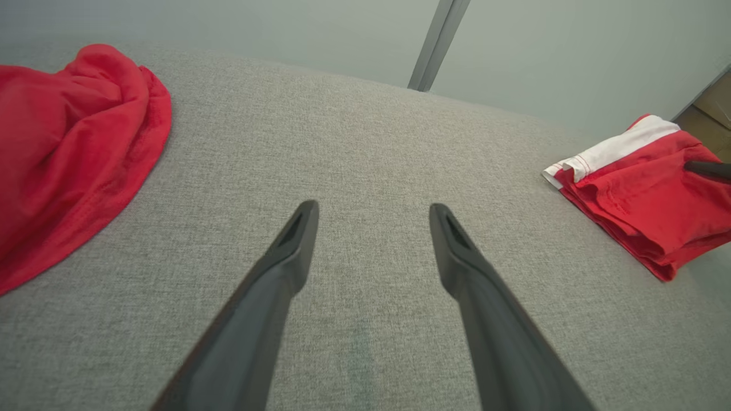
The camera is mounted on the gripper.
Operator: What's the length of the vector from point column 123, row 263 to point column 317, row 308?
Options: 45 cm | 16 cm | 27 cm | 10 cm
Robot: 10 cm
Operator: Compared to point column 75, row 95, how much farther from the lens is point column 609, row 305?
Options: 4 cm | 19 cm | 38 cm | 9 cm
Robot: 4 cm
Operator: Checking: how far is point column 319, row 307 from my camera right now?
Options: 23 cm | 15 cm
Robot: 15 cm
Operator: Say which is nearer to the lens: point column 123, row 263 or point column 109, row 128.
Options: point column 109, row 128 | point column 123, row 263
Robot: point column 123, row 263
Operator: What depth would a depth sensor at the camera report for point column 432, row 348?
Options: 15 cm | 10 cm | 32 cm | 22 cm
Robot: 15 cm
